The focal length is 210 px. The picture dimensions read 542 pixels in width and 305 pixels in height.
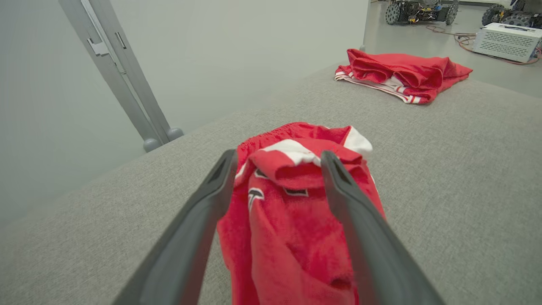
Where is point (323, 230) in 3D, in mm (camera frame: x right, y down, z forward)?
(26, 42, 100)

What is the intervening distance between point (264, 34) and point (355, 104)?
0.463 meters

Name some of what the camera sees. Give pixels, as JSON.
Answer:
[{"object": "small logo", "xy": [254, 196]}]

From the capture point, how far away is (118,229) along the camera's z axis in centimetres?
20.3

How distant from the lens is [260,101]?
0.400 meters

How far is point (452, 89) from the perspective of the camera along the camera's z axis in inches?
14.01

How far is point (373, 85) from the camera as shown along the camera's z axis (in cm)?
37.9

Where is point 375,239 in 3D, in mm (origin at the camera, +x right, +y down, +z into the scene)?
(32, 29, 63)

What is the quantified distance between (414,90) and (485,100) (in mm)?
120

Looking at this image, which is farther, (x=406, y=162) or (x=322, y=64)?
(x=322, y=64)

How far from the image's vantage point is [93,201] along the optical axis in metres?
0.241

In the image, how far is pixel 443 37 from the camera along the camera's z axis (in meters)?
1.769

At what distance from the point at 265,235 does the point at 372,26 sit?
2.832 metres

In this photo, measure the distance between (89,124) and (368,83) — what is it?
0.628 metres

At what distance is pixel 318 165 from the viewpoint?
10.8 cm

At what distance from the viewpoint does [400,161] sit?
23.2 cm

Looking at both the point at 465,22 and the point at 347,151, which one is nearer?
the point at 347,151

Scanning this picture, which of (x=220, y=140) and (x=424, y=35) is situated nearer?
(x=220, y=140)
